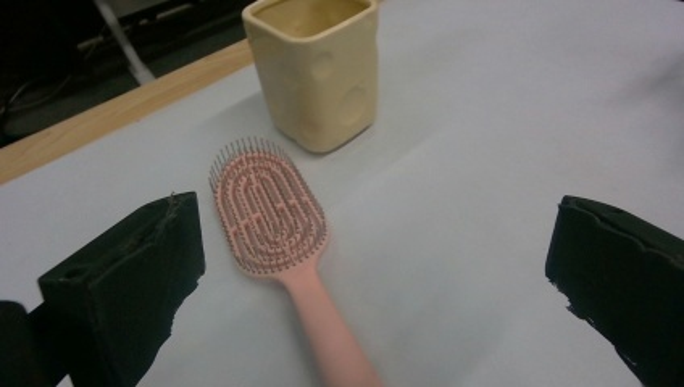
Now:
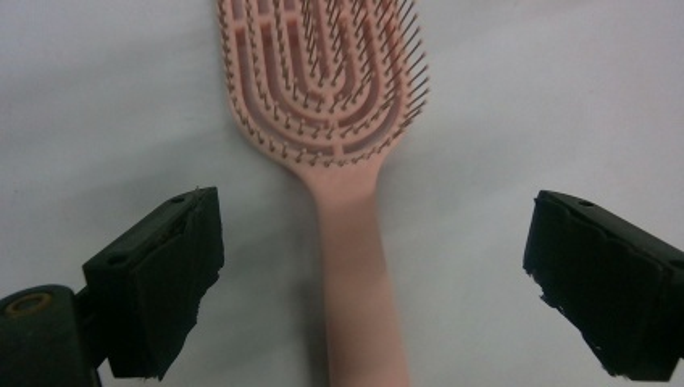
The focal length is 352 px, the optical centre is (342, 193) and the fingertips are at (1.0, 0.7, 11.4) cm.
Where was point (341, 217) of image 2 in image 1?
[301, 287]
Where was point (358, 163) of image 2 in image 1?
[303, 261]
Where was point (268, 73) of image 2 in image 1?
[251, 242]
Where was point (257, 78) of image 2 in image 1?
[246, 246]
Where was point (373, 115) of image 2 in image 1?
[307, 239]
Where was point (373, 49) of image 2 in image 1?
[299, 213]
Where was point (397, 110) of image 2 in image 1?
[319, 233]
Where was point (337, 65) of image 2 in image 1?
[283, 226]
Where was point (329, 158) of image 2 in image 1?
[288, 264]
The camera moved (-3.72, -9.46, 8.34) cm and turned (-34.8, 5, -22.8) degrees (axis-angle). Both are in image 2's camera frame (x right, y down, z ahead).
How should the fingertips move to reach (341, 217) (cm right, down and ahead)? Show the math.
In image 1: (301, 287)
Lens distortion: small
Corrected for the turn = (301, 287) rotated by (34.8, -5, 22.8) degrees = (276, 39)
Disparity in y = 39 − 217 = -178 px
Pixels from centre = 39 − 193 = -154 px
Depth = (focal length × move down − pixels from centre × move ahead) ÷ disparity = (352 × (-9.46) − (-154) × 8.34) ÷ (-178) = (-3329.92 − (-1284.36)) ÷ (-178) = -2045.56 ÷ (-178) = 11.5 cm
Right of the camera = (x − centre x) × depth ÷ focal length = (341 − 342) × 11.5 ÷ 352 = 0.0 cm
Down from the camera = (y − centre y) × depth ÷ focal length = (217 − 193) × 11.5 ÷ 352 = 0.8 cm
From the fingertips = (right, down, depth) − fingertips = (0.0, 0.8, 11.5) − (1.0, 0.7, 11.4) = (-1.0, 0.1, 0.1) cm
Between the fingers? yes
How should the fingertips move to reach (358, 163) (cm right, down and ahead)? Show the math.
In image 1: (303, 261)
Lens distortion: small
Corrected for the turn = (303, 261) rotated by (34.8, -5, 22.8) degrees = (287, 12)
Disparity in y = 12 − 163 = -151 px
Pixels from centre = 12 − 193 = -181 px
Depth = (focal length × move down − pixels from centre × move ahead) ÷ disparity = (352 × (-9.46) − (-181) × 8.34) ÷ (-151) = (-3329.92 − (-1509.54)) ÷ (-151) = -1820.38 ÷ (-151) = 12.1 cm
Right of the camera = (x − centre x) × depth ÷ focal length = (358 − 342) × 12.1 ÷ 352 = 0.5 cm
Down from the camera = (y − centre y) × depth ÷ focal length = (163 − 193) × 12.1 ÷ 352 = -1.0 cm
From the fingertips = (right, down, depth) − fingertips = (0.5, -1.0, 12.1) − (1.0, 0.7, 11.4) = (-0.5, -1.7, 0.7) cm
Between the fingers? maybe
